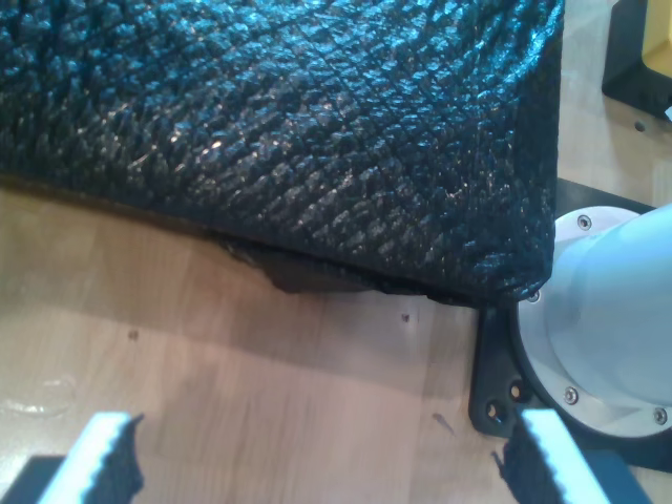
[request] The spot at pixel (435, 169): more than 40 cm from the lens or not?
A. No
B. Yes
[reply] A
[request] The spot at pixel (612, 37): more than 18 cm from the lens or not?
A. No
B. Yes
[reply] B
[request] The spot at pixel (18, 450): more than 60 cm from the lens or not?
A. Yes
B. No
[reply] B
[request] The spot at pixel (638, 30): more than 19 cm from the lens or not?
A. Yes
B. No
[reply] A
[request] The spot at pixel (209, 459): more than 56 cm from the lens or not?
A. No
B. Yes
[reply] A
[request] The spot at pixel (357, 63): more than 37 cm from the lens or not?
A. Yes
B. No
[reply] B
